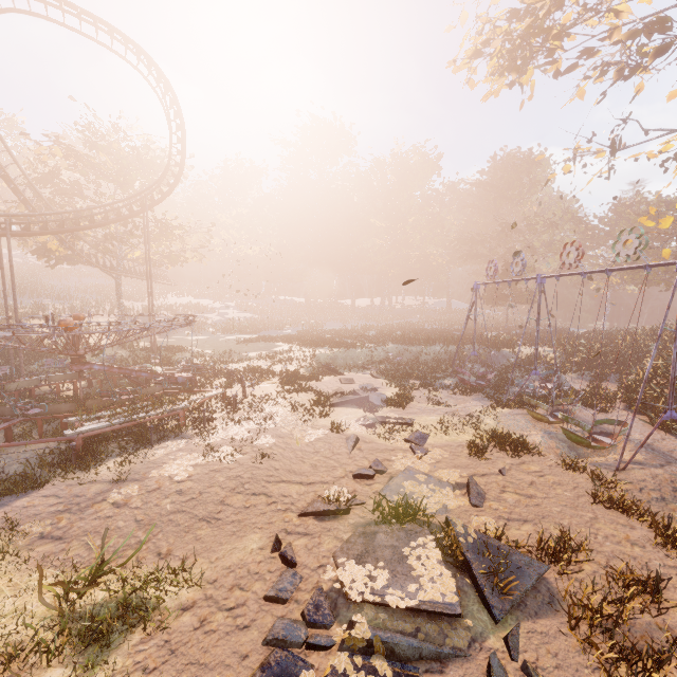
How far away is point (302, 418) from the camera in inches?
552

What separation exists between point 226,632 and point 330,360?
21353 mm

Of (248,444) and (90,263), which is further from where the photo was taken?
(90,263)

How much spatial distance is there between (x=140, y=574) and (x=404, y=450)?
7.90 metres

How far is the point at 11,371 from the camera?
72.0 ft

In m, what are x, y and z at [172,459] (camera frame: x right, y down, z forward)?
(-4.94, 3.62, 10.11)

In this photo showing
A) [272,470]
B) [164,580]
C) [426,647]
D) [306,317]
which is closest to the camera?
[426,647]

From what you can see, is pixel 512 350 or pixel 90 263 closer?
pixel 512 350

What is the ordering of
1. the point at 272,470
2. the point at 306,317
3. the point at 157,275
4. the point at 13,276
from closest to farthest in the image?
1. the point at 272,470
2. the point at 13,276
3. the point at 157,275
4. the point at 306,317

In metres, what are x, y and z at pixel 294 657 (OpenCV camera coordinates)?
(-0.61, 4.45, 4.73)

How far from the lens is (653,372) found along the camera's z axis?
1708cm

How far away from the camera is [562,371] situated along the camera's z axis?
2192 centimetres

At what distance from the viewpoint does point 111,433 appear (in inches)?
456

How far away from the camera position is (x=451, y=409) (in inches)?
619

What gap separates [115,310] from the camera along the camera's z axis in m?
45.3

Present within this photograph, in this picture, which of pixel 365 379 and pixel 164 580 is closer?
pixel 164 580

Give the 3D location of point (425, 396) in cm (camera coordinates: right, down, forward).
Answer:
(471, 311, 1825)

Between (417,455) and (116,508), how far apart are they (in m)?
8.21

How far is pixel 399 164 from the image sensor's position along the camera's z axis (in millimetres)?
69125

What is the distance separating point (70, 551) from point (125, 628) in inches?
93.3

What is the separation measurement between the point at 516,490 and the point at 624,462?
5.17 meters

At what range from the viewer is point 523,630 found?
204 inches

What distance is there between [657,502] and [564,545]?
4676mm
